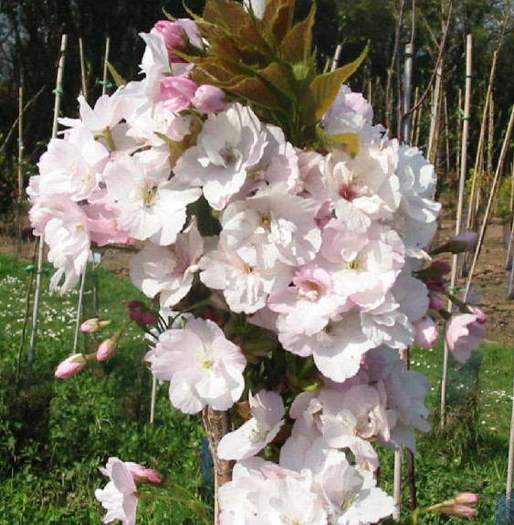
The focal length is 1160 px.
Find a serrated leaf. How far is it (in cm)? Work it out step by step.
Location: (327, 90)
Edges: (303, 118), (366, 46)
Span in the image = sqrt((366 - 303)^2 + (118 - 46)^2) = 96 px
Actual span ≈ 4.2 cm
Depth = focal length * actual span / span in the image = 1160 * 4.2 / 96 = 50.8 cm
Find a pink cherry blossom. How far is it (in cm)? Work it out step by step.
Location: (223, 154)
Edges: (204, 194), (251, 110)
Span in the image = sqrt((251 - 204)^2 + (194 - 110)^2) = 96 px
Actual span ≈ 4.1 cm
Depth = focal length * actual span / span in the image = 1160 * 4.1 / 96 = 49.5 cm
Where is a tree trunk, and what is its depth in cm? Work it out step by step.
Location: (215, 436)
Edges: (215, 410), (217, 524)
Span in the image = sqrt((217 - 215)^2 + (524 - 410)^2) = 114 px
Actual span ≈ 5.6 cm
Depth = focal length * actual span / span in the image = 1160 * 5.6 / 114 = 57.0 cm
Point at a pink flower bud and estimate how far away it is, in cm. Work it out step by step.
Location: (457, 506)
Edges: (427, 509), (477, 501)
Span in the image = sqrt((477 - 427)^2 + (509 - 501)^2) = 51 px
Actual span ≈ 2.5 cm
Depth = focal length * actual span / span in the image = 1160 * 2.5 / 51 = 56.9 cm
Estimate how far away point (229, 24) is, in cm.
52.5
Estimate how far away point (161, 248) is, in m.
0.513
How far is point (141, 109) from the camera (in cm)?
50.8
